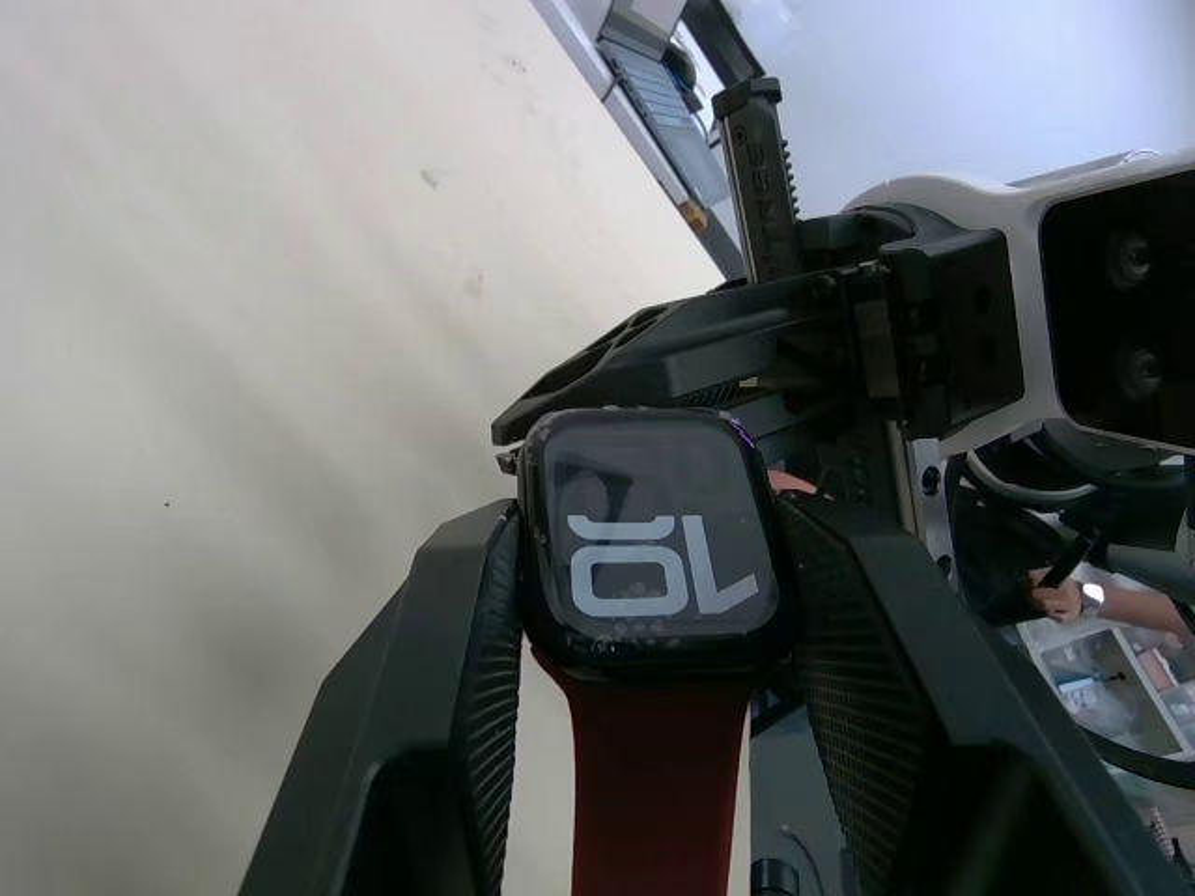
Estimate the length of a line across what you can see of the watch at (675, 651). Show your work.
Real span: about 2.9 cm
Opposite edges: (535, 654), (789, 650)
Span in pixels = sqrt((789 - 535)^2 + (654 - 650)^2) = 254 px
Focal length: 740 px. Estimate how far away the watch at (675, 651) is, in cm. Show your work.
Distance from the camera = focal length * real span / span in pixels = 740 * 2.9 / 254 = 8.4 cm
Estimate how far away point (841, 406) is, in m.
0.14
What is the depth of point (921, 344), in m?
0.13
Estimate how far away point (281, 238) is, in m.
0.19
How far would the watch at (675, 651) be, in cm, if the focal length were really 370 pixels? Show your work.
Distance from the camera = focal length * real span / span in pixels = 370 * 2.9 / 254 = 4.2 cm
